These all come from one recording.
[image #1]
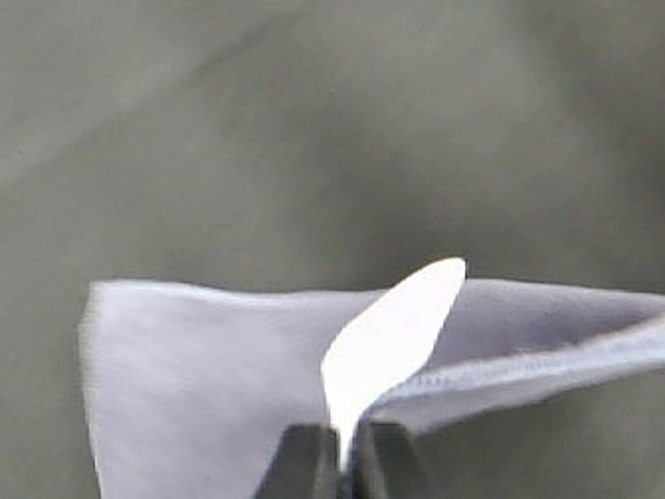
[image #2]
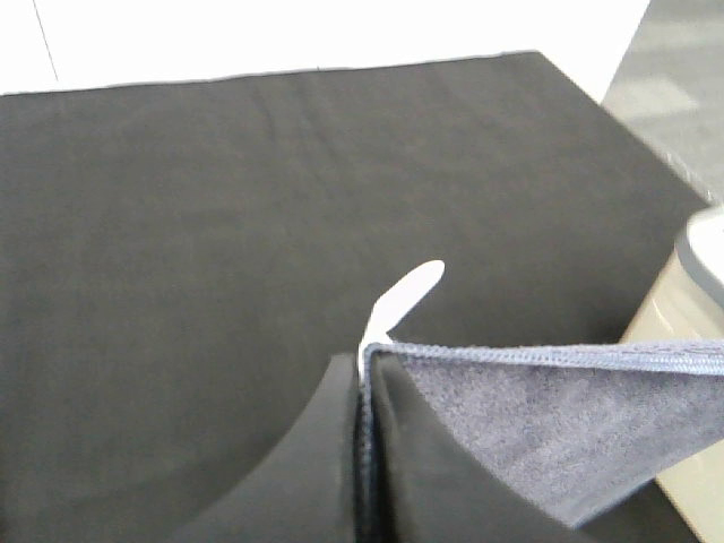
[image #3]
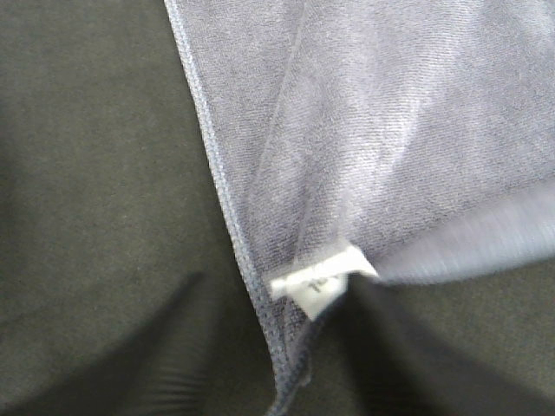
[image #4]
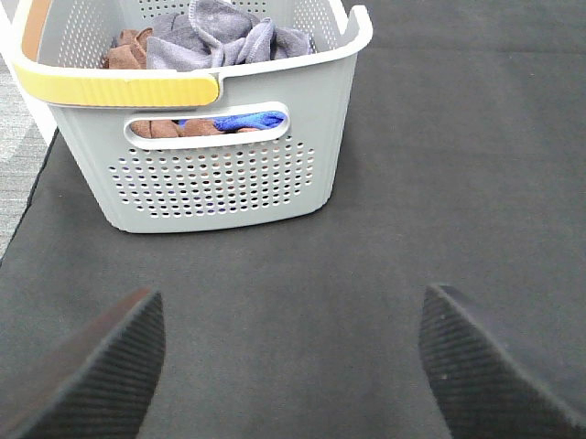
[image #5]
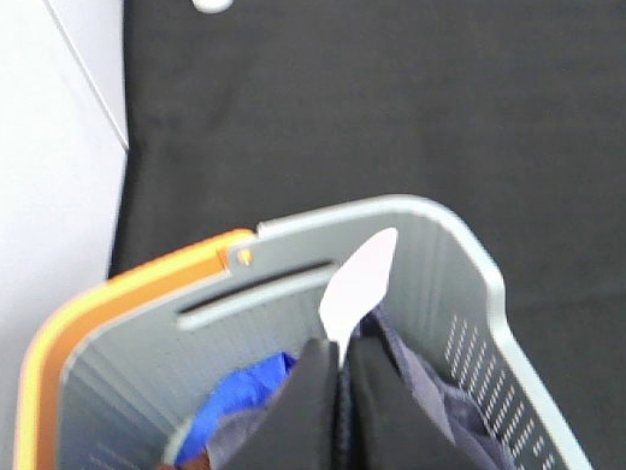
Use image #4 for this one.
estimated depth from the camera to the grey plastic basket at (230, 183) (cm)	39.1
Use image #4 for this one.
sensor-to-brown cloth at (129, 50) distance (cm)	52.1
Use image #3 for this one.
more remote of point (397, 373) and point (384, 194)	point (384, 194)
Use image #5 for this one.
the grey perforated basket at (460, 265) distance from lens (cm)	35.3
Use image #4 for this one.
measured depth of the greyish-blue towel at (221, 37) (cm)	51.3
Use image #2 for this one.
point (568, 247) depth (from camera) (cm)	70.7
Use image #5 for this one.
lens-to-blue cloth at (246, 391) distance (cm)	45.7
